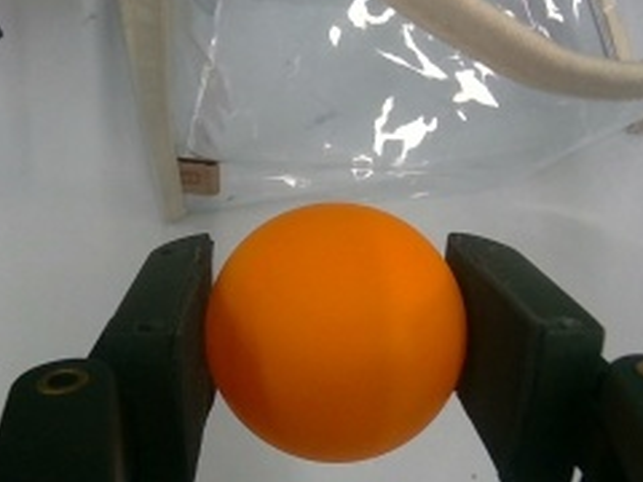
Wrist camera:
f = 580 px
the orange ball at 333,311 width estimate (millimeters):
41
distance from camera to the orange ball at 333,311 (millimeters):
87
